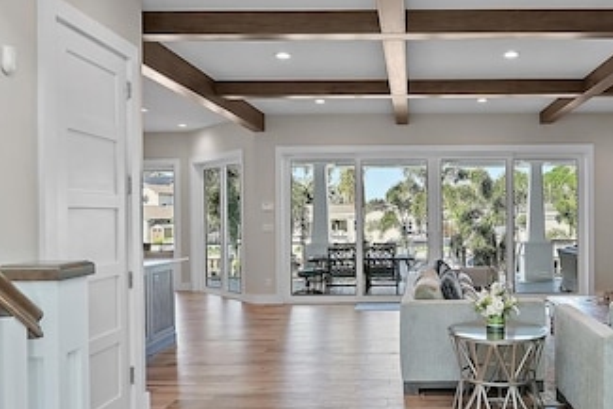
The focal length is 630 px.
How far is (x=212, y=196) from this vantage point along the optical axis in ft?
34.5

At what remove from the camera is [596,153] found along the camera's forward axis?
330 inches

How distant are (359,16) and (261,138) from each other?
4.85 metres

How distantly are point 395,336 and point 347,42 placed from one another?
2887 millimetres

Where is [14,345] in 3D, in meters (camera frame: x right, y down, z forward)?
(-0.65, 0.32, 1.57)

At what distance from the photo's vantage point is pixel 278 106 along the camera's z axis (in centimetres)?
835

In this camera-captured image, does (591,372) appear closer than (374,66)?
Yes

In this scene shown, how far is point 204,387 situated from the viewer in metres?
4.69

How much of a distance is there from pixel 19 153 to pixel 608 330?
2.89m

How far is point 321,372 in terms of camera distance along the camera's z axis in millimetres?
4950

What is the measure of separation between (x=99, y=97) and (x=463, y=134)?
19.5 feet

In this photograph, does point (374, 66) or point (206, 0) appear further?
point (374, 66)

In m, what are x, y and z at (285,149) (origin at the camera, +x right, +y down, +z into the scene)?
(-0.24, -0.76, 9.02)

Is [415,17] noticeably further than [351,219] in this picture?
No

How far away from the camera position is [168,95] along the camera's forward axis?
25.2 feet

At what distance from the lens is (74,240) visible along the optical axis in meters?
3.39

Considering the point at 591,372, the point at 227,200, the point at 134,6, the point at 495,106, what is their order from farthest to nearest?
the point at 227,200
the point at 495,106
the point at 134,6
the point at 591,372

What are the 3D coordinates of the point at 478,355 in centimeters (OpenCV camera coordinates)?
(111, 97, 394)

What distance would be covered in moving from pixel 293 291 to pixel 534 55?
16.4 feet

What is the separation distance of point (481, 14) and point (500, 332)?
219cm

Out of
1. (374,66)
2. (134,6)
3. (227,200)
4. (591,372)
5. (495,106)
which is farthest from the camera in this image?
(227,200)

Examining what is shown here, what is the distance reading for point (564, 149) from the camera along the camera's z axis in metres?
8.44

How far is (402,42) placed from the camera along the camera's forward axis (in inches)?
182
